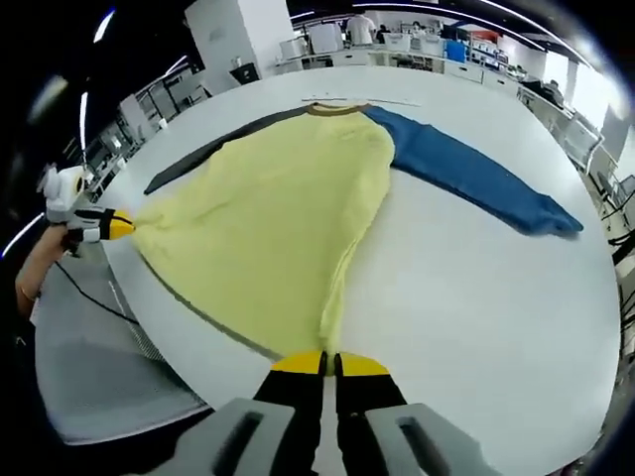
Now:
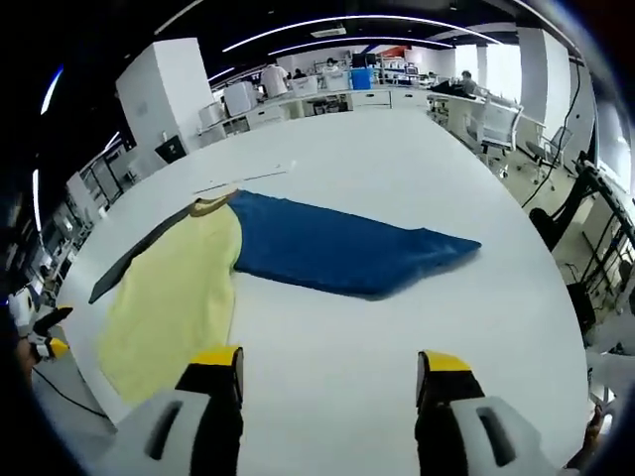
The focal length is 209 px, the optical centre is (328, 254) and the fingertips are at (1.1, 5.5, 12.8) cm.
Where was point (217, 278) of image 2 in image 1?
[370, 167]
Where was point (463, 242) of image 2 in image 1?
[573, 220]
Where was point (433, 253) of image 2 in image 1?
[557, 216]
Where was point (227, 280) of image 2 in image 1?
[384, 171]
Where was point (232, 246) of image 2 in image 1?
[384, 145]
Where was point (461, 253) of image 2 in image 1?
[572, 227]
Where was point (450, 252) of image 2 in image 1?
[567, 222]
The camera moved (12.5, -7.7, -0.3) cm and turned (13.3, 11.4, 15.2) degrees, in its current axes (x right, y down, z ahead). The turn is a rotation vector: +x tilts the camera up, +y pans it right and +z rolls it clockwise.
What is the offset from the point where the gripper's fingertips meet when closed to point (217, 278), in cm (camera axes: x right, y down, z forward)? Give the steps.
Same point in image 1: (370, 167)
Lens distortion: too large to triangulate
Depth by eye ≈ 23.4 cm
Right of the camera ≈ -13.8 cm
Down from the camera ≈ 3.0 cm
From the fingertips = (right, down, depth) - fingertips = (-13.8, 3.0, 23.4) - (1.1, 5.5, 12.8) = (-14.9, -2.5, 10.6) cm
If I closed now, would that point be between the fingertips? no
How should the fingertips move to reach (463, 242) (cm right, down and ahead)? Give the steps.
Same point in image 1: (573, 220)
Lens distortion: too large to triangulate
Depth by eye ≈ 20.5 cm
Right of the camera ≈ 15.7 cm
Down from the camera ≈ -1.4 cm
From the fingertips = (right, down, depth) - fingertips = (15.7, -1.4, 20.5) - (1.1, 5.5, 12.8) = (14.6, -6.9, 7.7) cm
If I closed now, would that point be between the fingertips? no
